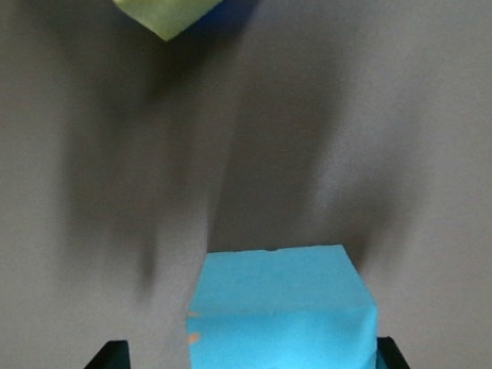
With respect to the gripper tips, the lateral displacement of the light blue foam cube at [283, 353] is 0.5 inches to the right.
